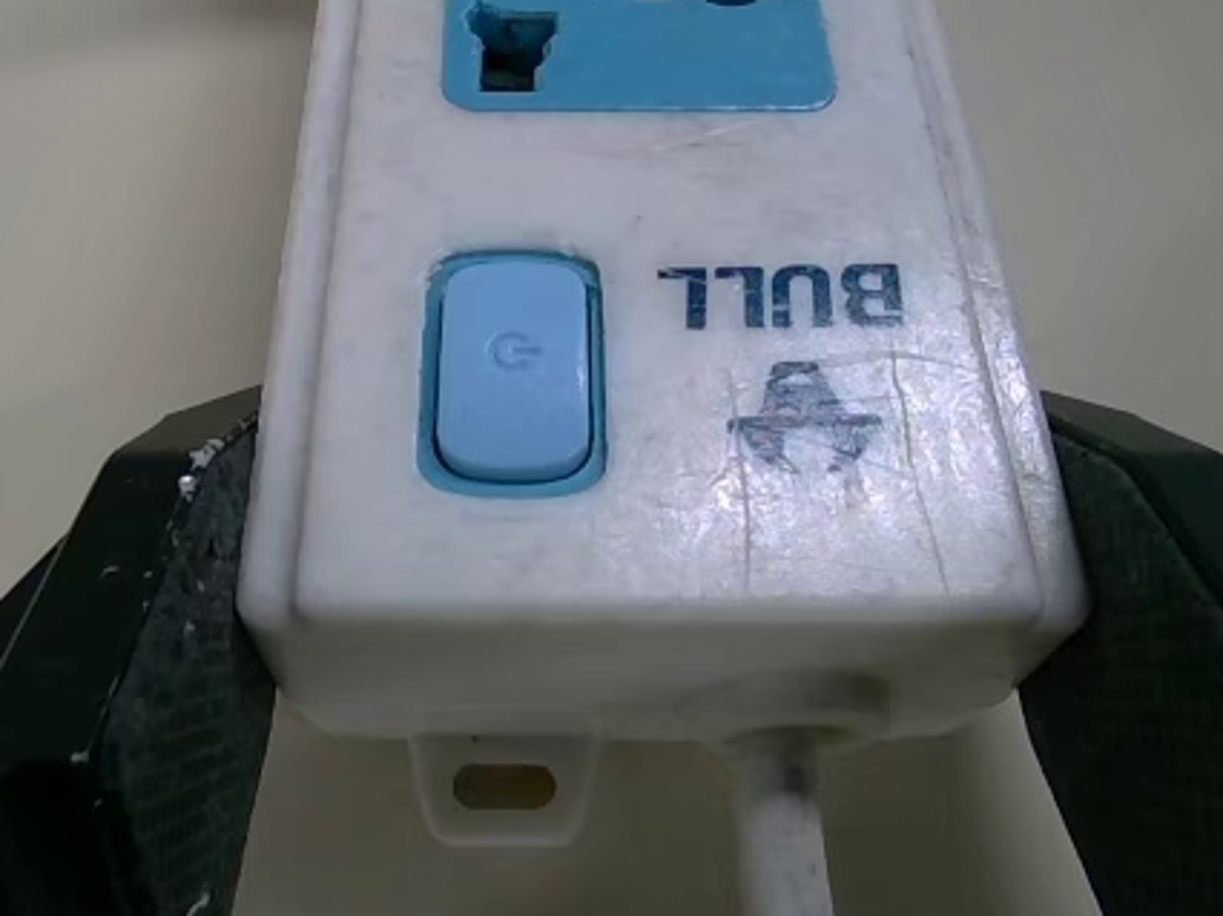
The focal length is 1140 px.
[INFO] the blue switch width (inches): 0.5
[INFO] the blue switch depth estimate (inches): 3.1
